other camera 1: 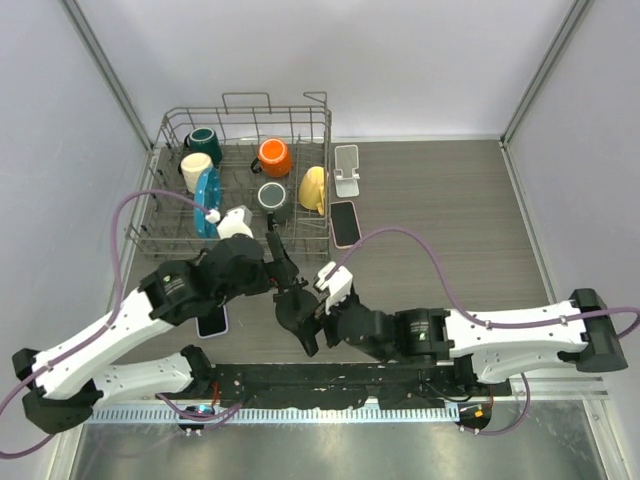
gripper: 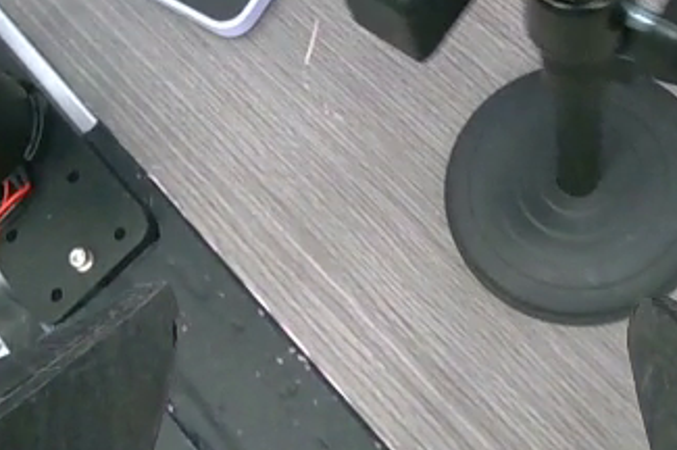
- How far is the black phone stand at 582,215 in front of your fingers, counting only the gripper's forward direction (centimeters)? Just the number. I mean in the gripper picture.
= 12.8
